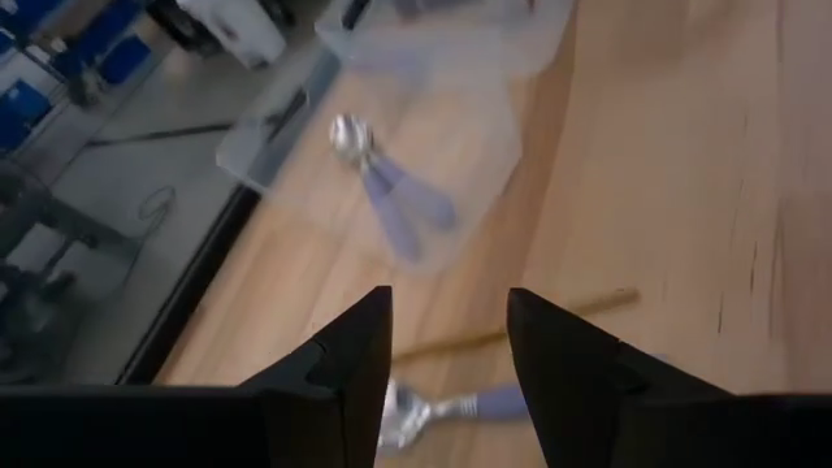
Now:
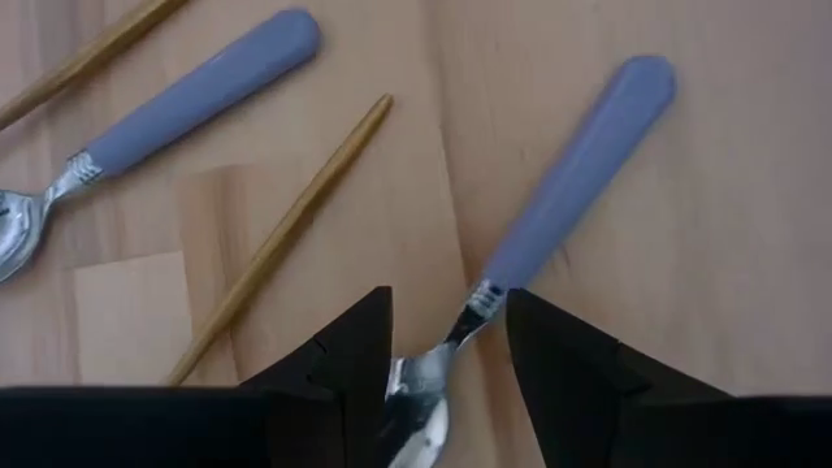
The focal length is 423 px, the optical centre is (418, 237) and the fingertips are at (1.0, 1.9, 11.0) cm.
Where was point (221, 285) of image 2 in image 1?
out of view
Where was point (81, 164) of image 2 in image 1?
[467, 401]
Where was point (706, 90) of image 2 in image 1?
out of view
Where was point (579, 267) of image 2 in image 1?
out of view
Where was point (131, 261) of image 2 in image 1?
out of view
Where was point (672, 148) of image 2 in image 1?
out of view
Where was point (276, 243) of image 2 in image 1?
out of view
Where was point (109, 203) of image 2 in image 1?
[468, 433]
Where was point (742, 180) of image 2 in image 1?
out of view
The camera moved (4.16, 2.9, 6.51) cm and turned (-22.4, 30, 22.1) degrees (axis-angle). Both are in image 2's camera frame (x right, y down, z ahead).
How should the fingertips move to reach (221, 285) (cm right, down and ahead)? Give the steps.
In image 1: out of view, so can't triangulate
Estimated depth: about 14.2 cm
Right of the camera = (x - centre x) * depth / focal length = (221 - 418) * 14.2 / 423 = -6.6 cm
Down from the camera = (y - centre y) * depth / focal length = (285 - 237) * 14.2 / 423 = 1.6 cm
Offset = (right, down, depth) - fingertips = (-6.6, 1.6, 14.2) - (1.0, 1.9, 11.0) = (-7.6, -0.3, 3.2) cm
Between the fingers? no
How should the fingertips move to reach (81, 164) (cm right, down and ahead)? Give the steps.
In image 1: (467, 401)
Lens distortion: small
With the camera's turn undone = (467, 401) rotated by (22.4, -30, -22.1) degrees = (270, 246)
Shift in x = 270 - 81 = 189 px
Pixels from centre = 270 - 418 = -148 px
Depth = (focal length * move right - pixels from centre * move ahead) / shift = (423 * 4.16 - (-148) * 6.51) / 189 = (1759.68 - (-963.48)) / 189 = 2723.16 / 189 = 14.4 cm
Right of the camera: about -11.7 cm
Down from the camera: about -2.5 cm
Offset = (right, down, depth) - fingertips = (-11.7, -2.5, 14.4) - (1.0, 1.9, 11.0) = (-12.7, -4.4, 3.4) cm
Between the fingers? no
